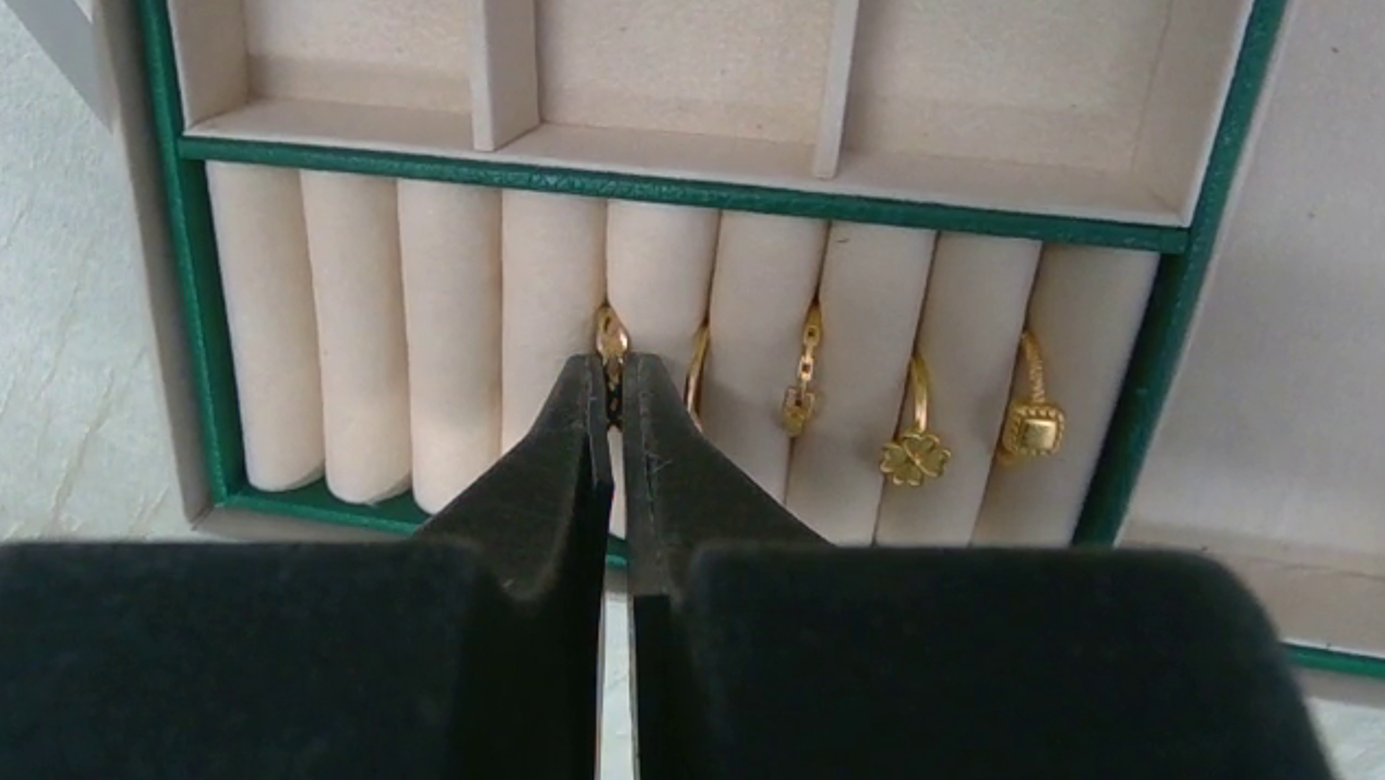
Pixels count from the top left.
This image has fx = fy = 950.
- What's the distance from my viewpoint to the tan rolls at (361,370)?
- about 157 mm
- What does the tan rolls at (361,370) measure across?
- about 15 mm
